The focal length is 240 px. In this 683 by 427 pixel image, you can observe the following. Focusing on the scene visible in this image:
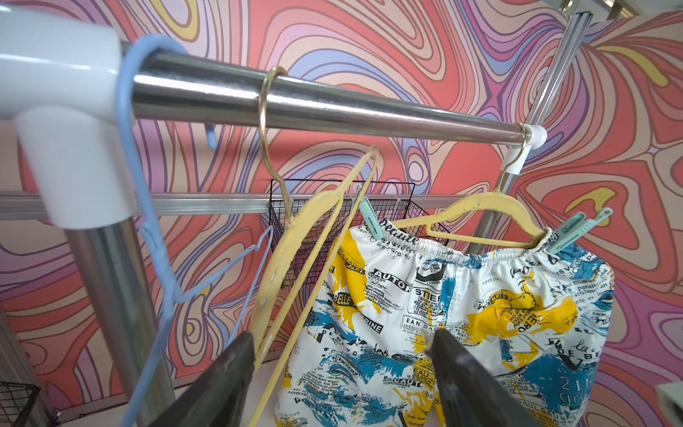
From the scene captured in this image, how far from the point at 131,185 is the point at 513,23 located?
0.819m

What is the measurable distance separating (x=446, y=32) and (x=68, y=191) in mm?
669

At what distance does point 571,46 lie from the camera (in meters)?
0.641

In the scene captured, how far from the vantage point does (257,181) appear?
49.6cm

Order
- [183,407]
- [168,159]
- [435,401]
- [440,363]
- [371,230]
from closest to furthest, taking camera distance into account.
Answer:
[183,407]
[440,363]
[371,230]
[168,159]
[435,401]

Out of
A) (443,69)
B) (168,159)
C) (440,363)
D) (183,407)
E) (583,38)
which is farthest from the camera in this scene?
(583,38)

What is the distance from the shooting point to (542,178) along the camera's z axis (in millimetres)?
720

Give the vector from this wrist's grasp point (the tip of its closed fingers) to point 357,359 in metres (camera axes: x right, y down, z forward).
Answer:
(0.022, 0.158, 0.261)

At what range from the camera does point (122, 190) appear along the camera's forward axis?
0.090m

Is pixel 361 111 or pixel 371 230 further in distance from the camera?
pixel 371 230

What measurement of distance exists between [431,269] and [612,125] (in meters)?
0.658

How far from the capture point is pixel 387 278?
31.1 centimetres

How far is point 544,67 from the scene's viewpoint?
0.672 m

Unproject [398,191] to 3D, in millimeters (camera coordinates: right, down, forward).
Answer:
(154, -48, 664)

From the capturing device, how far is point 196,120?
9.3cm

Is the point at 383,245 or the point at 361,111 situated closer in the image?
the point at 361,111

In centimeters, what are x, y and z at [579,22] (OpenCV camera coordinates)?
(61.7, -45.7, 62.1)

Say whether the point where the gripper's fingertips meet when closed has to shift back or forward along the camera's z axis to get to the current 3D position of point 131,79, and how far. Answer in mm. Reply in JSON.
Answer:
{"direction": "back", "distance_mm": 20}

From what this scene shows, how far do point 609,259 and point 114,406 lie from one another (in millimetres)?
1203

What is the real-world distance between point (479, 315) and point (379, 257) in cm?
18.0

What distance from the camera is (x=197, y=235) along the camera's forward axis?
491 mm

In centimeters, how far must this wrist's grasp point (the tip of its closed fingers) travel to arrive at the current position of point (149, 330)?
9.8

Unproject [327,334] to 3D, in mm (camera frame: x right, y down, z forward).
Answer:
(-22, 171, 350)

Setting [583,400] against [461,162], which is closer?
[583,400]

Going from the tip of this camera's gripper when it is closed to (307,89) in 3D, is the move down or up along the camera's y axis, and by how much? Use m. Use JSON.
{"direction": "up", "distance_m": 0.101}

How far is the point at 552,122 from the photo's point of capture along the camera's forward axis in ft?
2.284

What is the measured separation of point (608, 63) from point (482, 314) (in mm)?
705
